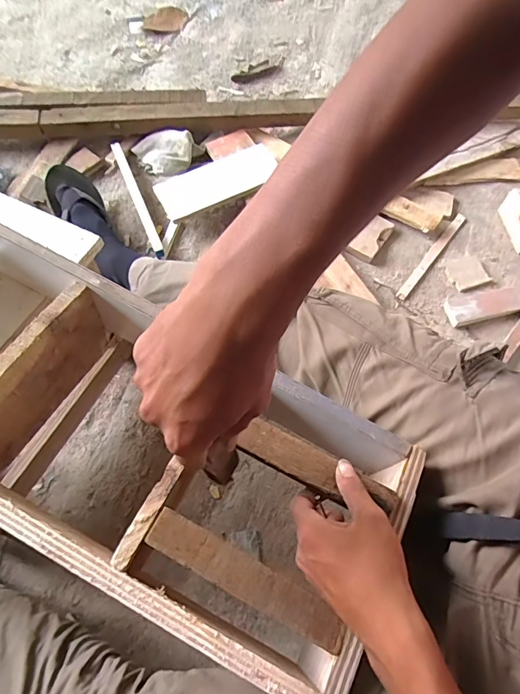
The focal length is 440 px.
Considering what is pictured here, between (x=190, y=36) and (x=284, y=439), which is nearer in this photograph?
(x=284, y=439)

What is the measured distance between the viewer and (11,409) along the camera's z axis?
45.1 cm

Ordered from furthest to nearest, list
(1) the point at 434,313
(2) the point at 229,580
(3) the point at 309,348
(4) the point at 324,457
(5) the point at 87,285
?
(1) the point at 434,313
(3) the point at 309,348
(5) the point at 87,285
(4) the point at 324,457
(2) the point at 229,580

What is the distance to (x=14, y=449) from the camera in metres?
0.50

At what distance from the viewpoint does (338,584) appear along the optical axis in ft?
1.05

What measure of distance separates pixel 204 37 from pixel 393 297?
926 millimetres

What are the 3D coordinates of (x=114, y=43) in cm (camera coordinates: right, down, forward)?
(-39.0, -81.1, 117.1)

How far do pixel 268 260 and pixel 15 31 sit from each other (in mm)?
1436

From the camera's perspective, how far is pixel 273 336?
232 mm

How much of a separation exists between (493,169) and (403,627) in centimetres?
102.0

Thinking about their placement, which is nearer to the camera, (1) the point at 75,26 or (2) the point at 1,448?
(2) the point at 1,448

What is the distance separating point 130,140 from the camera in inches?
39.64

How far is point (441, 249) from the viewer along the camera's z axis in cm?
91.4

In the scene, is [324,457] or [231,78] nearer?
[324,457]

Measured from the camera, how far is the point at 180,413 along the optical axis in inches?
9.61

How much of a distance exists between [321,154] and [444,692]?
325 millimetres

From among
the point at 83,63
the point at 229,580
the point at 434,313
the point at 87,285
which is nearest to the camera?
the point at 229,580

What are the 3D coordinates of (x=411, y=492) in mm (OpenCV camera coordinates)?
(138, 133, 399)

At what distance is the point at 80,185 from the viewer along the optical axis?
2.911 ft

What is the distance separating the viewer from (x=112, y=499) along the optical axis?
2.304ft

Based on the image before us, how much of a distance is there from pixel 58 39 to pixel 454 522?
56.49 inches

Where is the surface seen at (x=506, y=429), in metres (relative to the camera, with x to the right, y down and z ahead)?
(0.231, 0.078, 0.411)

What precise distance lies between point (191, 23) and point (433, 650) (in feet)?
4.83
